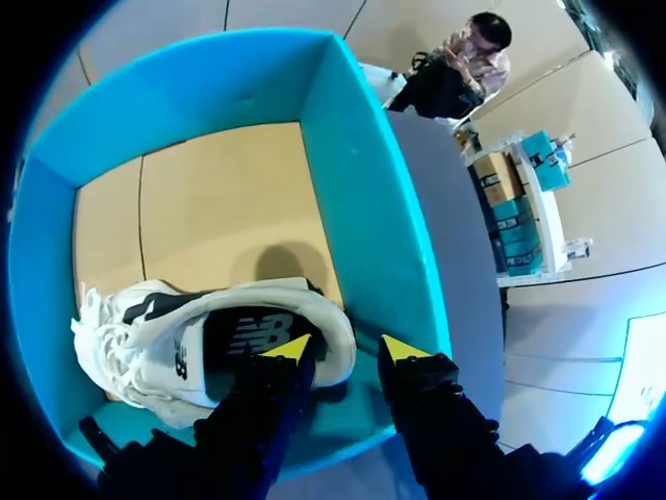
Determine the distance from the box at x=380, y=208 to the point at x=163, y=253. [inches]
8.4 in
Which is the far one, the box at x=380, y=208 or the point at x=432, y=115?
the point at x=432, y=115
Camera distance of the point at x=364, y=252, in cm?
16.9 cm
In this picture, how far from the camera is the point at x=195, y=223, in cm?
18.3 cm
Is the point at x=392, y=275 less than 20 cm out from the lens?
yes
